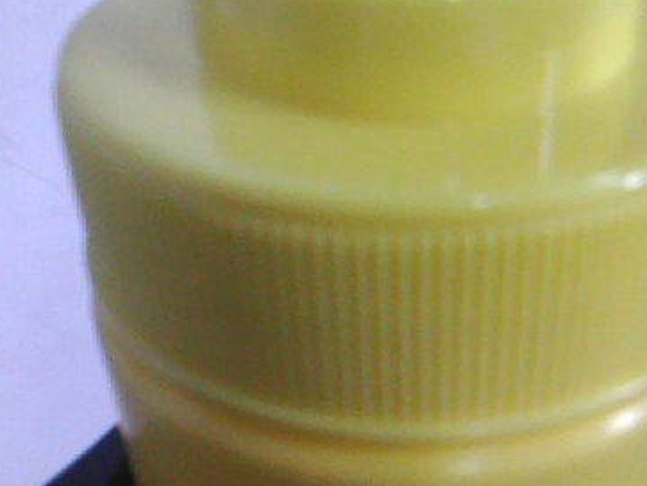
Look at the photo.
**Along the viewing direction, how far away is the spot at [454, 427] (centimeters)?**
6.2 centimeters, roughly.

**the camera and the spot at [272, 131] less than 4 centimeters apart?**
no

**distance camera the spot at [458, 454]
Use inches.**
I'd say 2.5 inches.

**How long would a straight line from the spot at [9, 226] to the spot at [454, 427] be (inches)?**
Approximately 9.3 inches.

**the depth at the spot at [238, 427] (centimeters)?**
About 6.8 centimeters.

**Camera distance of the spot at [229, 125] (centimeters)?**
Somewhere near 6.1 centimeters.

